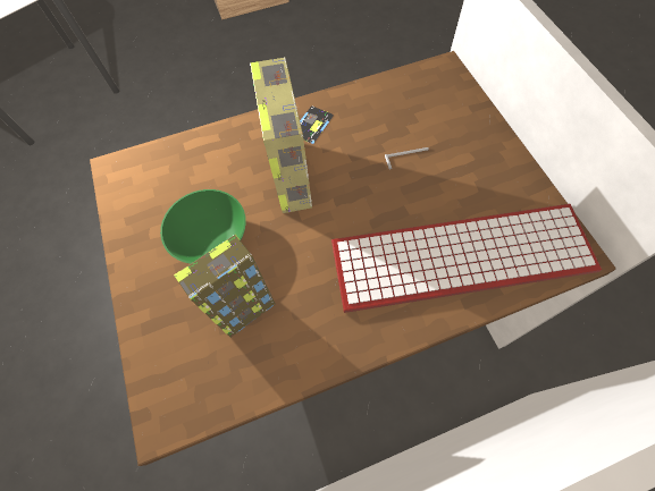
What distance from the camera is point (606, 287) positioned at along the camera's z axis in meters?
1.315

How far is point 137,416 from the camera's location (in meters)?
0.626

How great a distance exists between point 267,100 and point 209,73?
4.406 ft

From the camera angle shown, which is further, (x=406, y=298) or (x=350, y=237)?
(x=350, y=237)

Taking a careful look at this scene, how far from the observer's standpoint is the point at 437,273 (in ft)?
2.253

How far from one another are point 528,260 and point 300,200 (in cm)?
39.9

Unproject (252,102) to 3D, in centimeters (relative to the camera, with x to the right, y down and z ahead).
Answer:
(-30.4, -58.3, 169.9)

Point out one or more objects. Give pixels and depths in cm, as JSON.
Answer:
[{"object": "box", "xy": [227, 286], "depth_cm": 53.1}, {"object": "card", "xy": [315, 124], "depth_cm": 85.2}, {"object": "bowl", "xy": [201, 223], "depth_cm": 75.7}]

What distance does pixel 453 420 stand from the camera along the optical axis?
3.832 ft

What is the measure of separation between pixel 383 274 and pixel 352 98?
0.411m

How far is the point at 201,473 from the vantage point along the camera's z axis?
44.72 inches

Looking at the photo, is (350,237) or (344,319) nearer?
(344,319)

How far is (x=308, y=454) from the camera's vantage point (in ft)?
3.759

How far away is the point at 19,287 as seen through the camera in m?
1.386

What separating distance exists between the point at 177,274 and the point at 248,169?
355mm

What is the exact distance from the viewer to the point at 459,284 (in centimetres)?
67.8

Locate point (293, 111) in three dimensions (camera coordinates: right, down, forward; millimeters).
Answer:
(-49, -193, 601)
